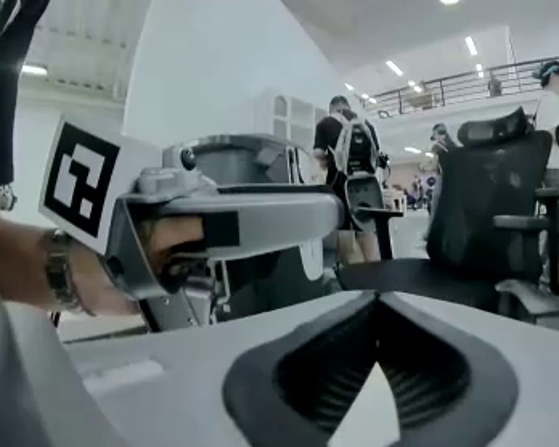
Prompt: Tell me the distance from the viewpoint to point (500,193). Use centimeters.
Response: 66.7

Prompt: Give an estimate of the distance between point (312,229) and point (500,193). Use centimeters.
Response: 97.4

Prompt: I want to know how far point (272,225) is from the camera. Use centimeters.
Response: 13.3

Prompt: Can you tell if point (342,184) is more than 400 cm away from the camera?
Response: Nope.

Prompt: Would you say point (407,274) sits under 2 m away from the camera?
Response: Yep.

